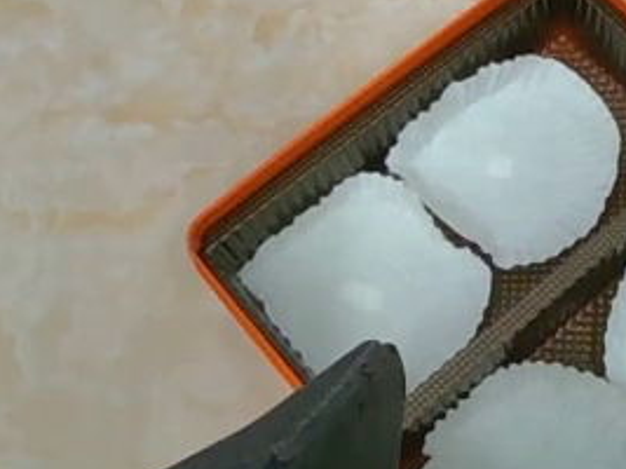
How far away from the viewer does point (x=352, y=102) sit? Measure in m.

about 0.401 meters

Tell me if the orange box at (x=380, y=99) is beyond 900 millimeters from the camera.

nope

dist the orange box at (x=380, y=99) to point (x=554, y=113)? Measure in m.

about 0.082 meters

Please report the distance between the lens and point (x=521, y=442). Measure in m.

about 0.389 meters

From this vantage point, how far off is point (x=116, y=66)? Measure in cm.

about 50.5 centimeters

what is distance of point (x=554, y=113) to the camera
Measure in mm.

about 440 millimeters

